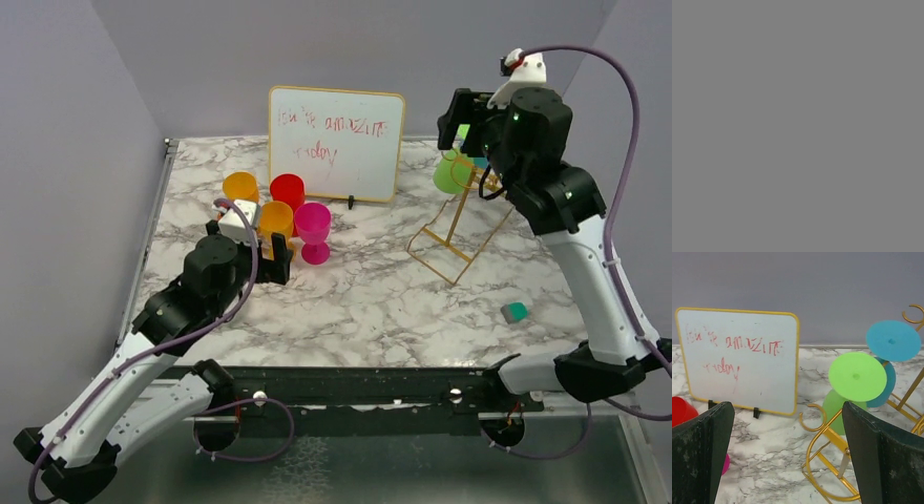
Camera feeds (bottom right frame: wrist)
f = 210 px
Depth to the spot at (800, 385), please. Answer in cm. Looks like 66.1cm.
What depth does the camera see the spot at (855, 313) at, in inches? Somewhere near 23.7in.
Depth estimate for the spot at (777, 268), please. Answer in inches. It's about 19.3in away.
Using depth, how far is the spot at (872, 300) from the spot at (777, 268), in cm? That's roughly 26.5cm.
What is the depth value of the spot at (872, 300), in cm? 55.8cm from the camera.
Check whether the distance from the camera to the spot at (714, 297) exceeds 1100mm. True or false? false
